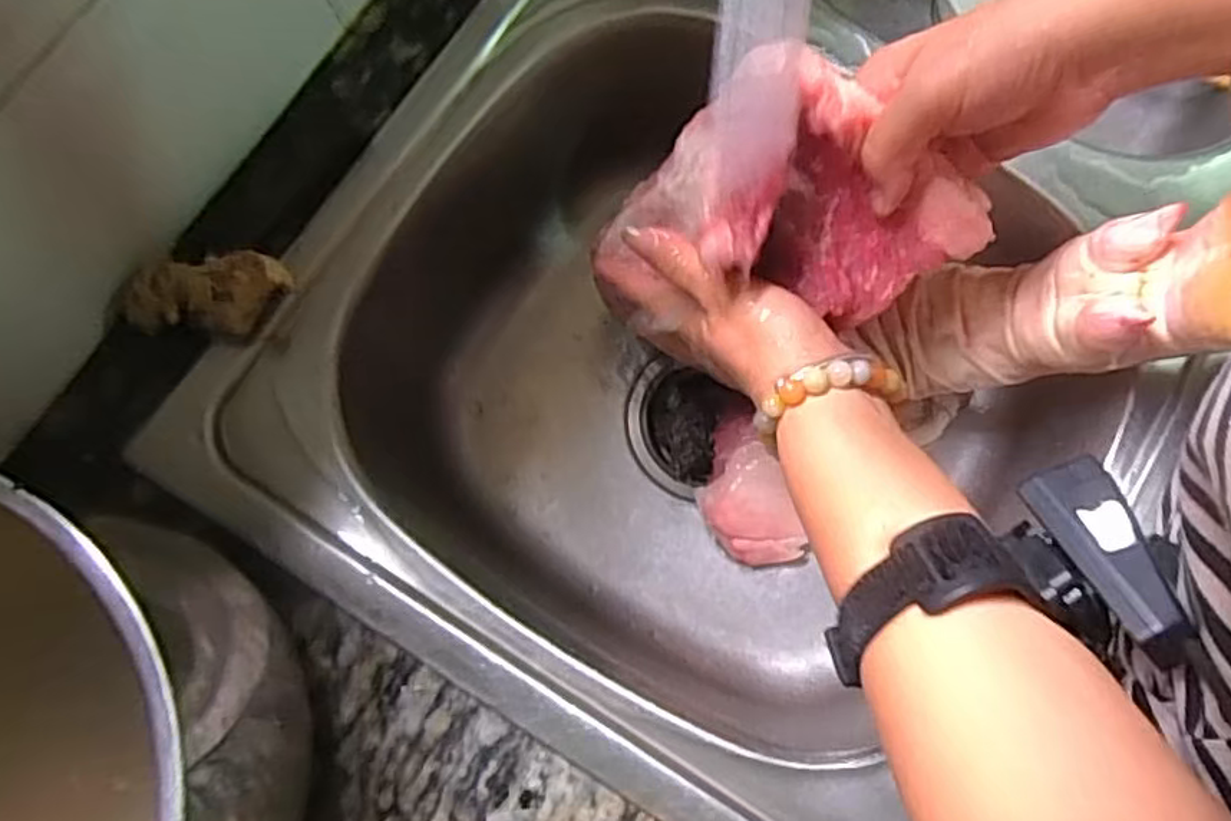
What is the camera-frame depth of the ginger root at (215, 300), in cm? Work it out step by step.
Edges: (117, 293), (290, 292)
True size across the line of sight ≈ 8.1 cm
Size in pixels = √((290 - 117)² + (293 - 292)²) = 173 px
Focal length ≈ 840 px
Depth = focal length · true size / size in pixels = 840 · 8.1 / 173 = 39.3 cm
